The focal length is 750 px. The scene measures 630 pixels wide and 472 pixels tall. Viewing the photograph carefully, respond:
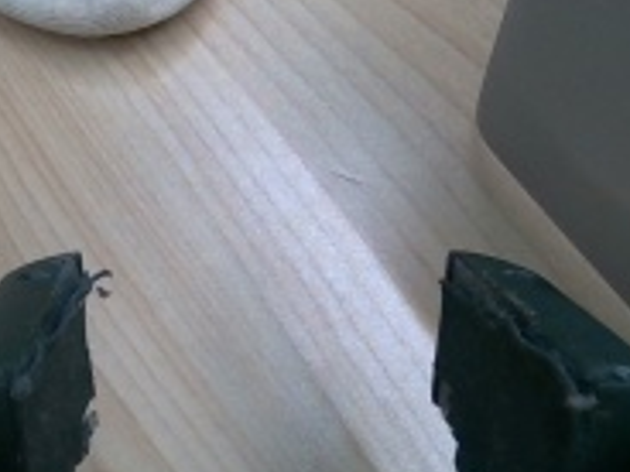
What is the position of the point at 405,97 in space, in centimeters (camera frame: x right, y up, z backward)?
(2.0, 3.2, -18.2)

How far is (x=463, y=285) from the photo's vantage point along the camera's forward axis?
0.322ft

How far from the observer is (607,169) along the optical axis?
0.14 m

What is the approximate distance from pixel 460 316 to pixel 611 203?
2.41 inches

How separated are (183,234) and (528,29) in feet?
0.26

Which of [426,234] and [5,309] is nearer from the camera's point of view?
[5,309]

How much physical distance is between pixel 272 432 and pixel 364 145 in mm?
69

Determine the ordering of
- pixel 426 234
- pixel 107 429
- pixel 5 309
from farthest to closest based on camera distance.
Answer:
1. pixel 426 234
2. pixel 107 429
3. pixel 5 309

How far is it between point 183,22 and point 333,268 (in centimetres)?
7.7

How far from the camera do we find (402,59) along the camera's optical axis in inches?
7.32

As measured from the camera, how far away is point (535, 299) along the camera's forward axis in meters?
0.09

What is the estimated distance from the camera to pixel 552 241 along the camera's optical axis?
16.6 centimetres

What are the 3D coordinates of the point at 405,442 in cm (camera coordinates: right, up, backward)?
(1.7, -4.0, -14.7)

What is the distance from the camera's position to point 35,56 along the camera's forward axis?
18.4 cm

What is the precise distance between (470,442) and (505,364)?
1.5cm

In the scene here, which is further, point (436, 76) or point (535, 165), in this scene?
point (436, 76)

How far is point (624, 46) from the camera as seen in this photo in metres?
0.12

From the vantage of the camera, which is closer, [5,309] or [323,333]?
[5,309]

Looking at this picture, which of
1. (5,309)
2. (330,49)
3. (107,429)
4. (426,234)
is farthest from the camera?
(330,49)

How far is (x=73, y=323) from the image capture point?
0.279ft

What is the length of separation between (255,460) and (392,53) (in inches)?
4.03

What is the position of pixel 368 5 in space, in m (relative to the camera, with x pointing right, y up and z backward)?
(0.012, 0.058, -0.193)

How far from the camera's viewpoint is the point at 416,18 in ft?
0.63
